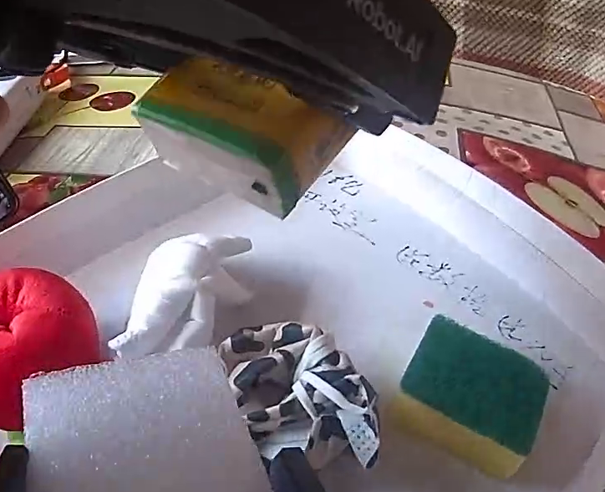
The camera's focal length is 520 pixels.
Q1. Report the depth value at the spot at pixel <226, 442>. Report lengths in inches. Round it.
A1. 4 inches.

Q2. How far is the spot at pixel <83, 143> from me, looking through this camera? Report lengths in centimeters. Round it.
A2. 36 centimeters.

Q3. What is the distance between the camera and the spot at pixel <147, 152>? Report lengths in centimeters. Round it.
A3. 35 centimeters.

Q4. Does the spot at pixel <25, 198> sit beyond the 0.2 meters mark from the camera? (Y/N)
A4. Y.

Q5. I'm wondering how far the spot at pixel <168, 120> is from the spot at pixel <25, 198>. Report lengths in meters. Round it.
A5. 0.23 meters.

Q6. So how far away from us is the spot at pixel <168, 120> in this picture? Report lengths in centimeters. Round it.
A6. 13 centimeters.

